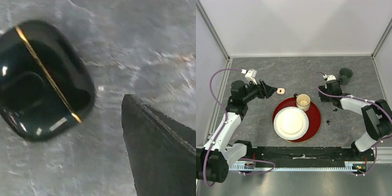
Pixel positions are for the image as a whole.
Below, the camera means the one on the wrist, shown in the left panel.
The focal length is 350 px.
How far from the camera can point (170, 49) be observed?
0.18m

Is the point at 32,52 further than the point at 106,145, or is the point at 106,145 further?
the point at 106,145

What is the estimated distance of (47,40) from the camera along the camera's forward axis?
0.15 metres

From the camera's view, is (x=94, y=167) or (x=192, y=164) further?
(x=94, y=167)

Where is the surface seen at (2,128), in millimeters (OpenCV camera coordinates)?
(-48, 16, 175)

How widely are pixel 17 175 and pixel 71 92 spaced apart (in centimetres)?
5.8

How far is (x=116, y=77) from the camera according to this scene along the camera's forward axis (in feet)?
0.58

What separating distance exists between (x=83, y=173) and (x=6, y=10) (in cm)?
9.0

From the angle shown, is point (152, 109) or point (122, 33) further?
point (122, 33)

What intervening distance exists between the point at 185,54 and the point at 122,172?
0.07m

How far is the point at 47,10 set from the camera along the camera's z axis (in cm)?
16.6

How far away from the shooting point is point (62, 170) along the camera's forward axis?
18.2 centimetres

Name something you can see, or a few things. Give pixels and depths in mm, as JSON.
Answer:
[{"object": "black charging case", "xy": [37, 80], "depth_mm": 151}]

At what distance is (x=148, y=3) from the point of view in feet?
0.56

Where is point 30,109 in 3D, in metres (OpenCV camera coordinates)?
(-0.030, 0.005, 0.154)

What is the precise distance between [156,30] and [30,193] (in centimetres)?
10.3

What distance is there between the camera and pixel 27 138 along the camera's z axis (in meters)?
0.16

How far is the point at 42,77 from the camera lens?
151 mm
